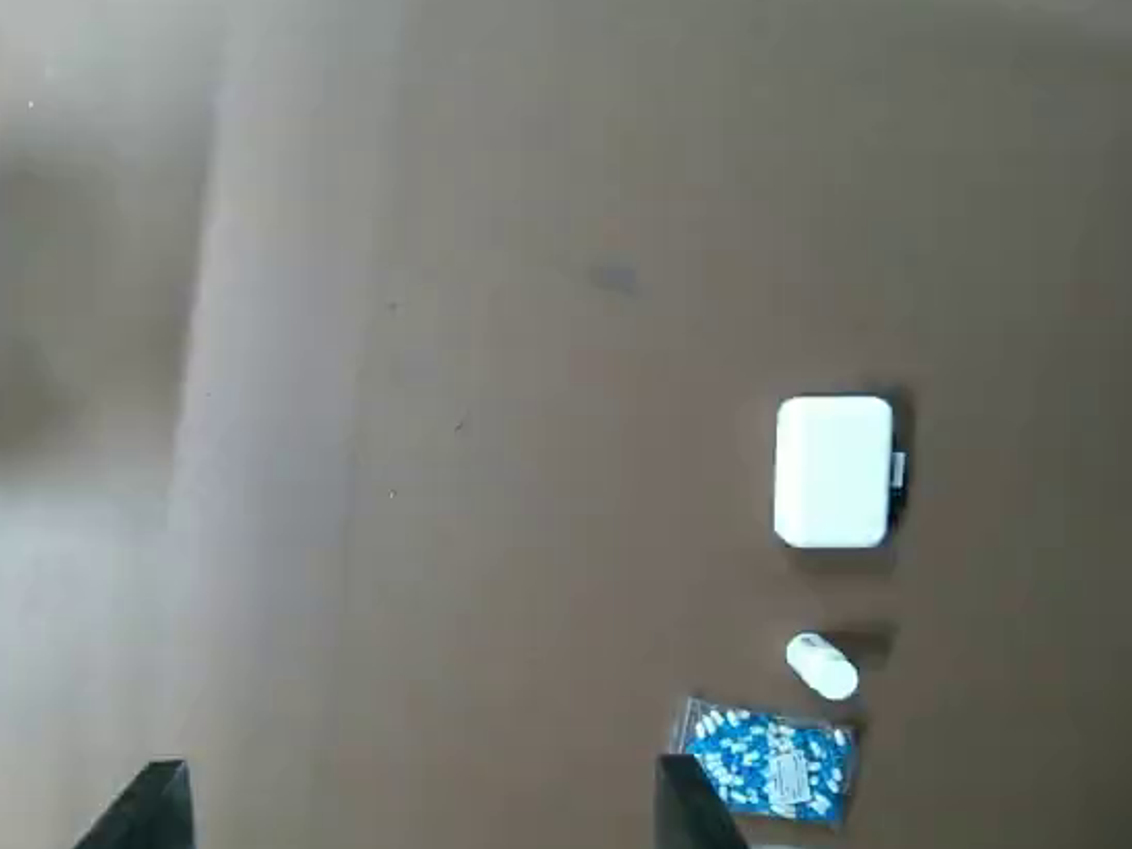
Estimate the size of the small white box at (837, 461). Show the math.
Physical size ≈ 10.9 cm
Opposite edges: (837, 395), (837, 548)
Size in the image = 548 − 395 = 153 px
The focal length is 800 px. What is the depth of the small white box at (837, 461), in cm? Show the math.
Depth = focal length × physical size / size in the image = 800 × 10.9 / 153 = 57.0 cm
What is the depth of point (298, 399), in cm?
59.9
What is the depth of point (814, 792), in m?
0.62
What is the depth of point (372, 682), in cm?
62.8
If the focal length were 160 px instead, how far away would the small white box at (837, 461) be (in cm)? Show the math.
Depth = focal length × physical size / size in the image = 160 × 10.9 / 153 = 11.4 cm
